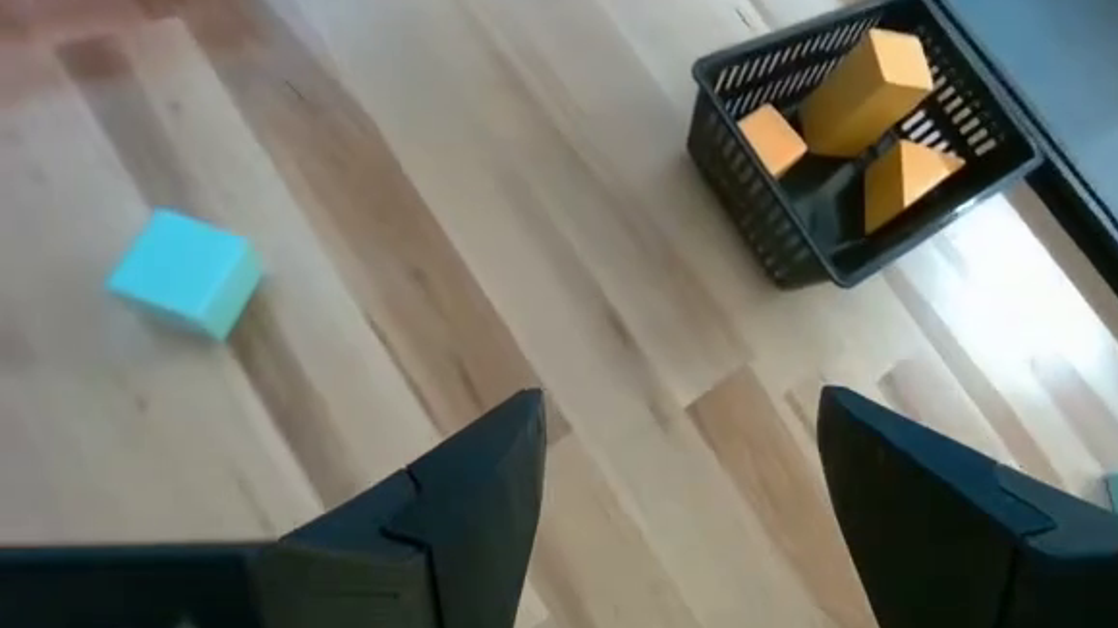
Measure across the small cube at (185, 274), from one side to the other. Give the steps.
True span: about 3.2 cm
Edge pixels: (164, 318), (210, 227)
Span in the image = sqrt((210 - 164)^2 + (318 - 227)^2) = 102 px
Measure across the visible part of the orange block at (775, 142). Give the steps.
True span: about 3.0 cm
Edge pixels: (752, 113), (793, 165)
Span in the image = sqrt((793 - 752)^2 + (165 - 113)^2) = 66 px
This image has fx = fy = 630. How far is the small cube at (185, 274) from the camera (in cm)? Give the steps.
Depth = focal length * true span / span in the image = 630 * 3.2 / 102 = 19.8 cm
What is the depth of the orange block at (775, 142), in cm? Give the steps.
Depth = focal length * true span / span in the image = 630 * 3.0 / 66 = 28.6 cm
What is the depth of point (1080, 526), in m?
0.061
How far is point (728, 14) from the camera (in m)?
0.352
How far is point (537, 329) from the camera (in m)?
0.258
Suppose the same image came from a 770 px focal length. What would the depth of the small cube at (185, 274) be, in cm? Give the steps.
Depth = focal length * true span / span in the image = 770 * 3.2 / 102 = 24.2 cm
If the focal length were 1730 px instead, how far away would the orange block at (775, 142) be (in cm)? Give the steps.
Depth = focal length * true span / span in the image = 1730 * 3.0 / 66 = 78.6 cm
